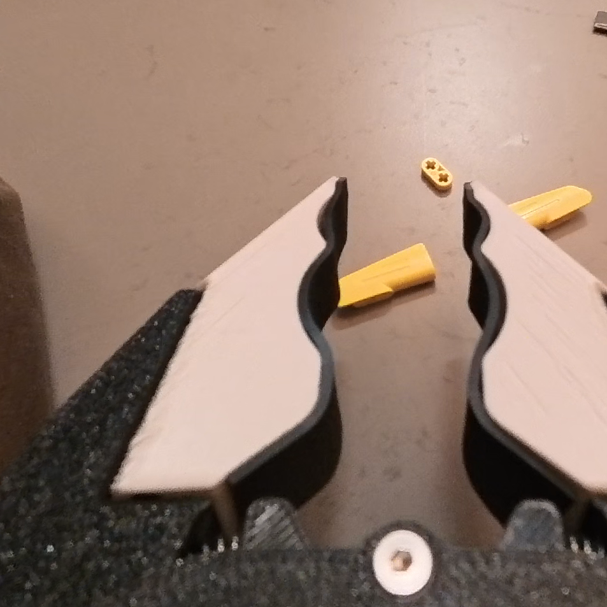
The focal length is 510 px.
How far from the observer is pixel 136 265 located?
21.5 cm

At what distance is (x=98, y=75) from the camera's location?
0.840 ft

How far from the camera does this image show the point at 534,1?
0.221m

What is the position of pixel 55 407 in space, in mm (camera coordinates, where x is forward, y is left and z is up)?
(203, 80, -32)

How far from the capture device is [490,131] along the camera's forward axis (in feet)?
0.662

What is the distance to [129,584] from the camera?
6.3 cm

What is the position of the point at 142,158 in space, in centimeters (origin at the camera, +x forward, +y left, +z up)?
(23.3, 6.6, 6.4)

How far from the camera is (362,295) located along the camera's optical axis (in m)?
0.182

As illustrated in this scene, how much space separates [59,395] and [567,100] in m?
0.229

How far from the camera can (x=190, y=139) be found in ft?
0.762

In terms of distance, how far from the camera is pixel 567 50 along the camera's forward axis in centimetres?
20.7

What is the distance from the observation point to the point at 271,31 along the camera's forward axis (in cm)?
24.6

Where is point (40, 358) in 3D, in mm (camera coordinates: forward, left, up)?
(206, 87, -16)
